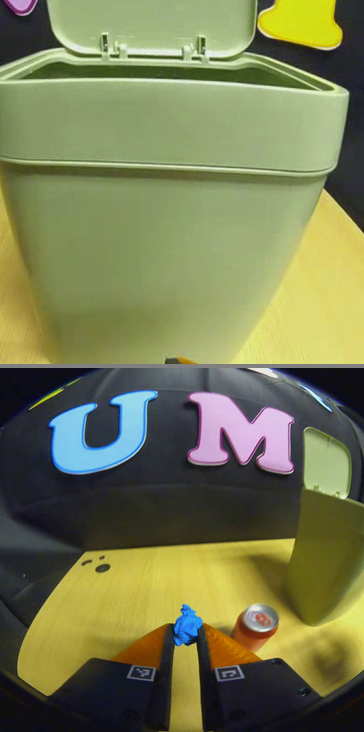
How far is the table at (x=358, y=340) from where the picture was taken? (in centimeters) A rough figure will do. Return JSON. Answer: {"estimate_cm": 35}
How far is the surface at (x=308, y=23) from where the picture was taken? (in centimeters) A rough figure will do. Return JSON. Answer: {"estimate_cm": 50}
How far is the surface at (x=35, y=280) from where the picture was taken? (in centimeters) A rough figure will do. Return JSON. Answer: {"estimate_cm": 22}
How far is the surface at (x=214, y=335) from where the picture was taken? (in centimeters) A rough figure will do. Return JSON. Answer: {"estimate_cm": 25}
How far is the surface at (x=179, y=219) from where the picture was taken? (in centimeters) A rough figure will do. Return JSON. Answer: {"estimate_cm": 19}
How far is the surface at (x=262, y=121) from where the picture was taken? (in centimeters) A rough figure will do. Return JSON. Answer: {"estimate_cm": 16}
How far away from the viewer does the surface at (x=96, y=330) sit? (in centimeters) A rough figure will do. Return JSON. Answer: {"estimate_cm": 24}
